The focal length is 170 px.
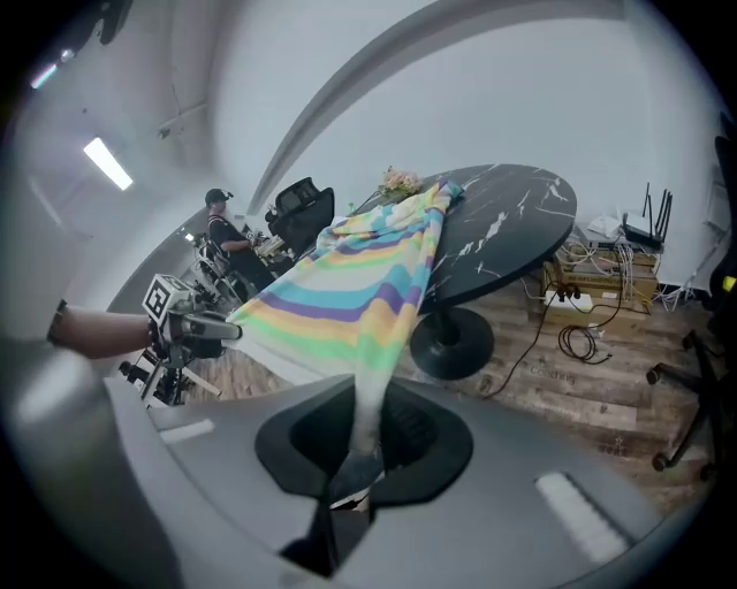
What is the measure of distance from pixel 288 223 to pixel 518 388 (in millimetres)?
1503

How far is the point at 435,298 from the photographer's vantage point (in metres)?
0.172

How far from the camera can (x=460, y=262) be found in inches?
7.61

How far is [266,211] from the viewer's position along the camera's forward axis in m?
2.582

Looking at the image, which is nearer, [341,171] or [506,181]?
[506,181]

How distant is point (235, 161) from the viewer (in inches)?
69.83

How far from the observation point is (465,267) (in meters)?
0.184

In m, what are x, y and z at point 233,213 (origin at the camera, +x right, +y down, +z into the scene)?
(-3.278, -1.790, 3.225)

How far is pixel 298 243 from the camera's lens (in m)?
1.202

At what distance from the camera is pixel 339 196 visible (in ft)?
4.836

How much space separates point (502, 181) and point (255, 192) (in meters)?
2.965

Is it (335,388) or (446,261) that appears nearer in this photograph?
(335,388)

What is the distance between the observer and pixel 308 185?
1.025 meters

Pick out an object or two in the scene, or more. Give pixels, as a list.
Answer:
- seated person (219, 236)

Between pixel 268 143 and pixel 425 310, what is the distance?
207.3cm

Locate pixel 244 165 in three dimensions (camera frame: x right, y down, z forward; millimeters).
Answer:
(-1731, -1683, 1719)

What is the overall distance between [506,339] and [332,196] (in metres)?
1.424

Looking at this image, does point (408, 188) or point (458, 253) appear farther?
point (408, 188)
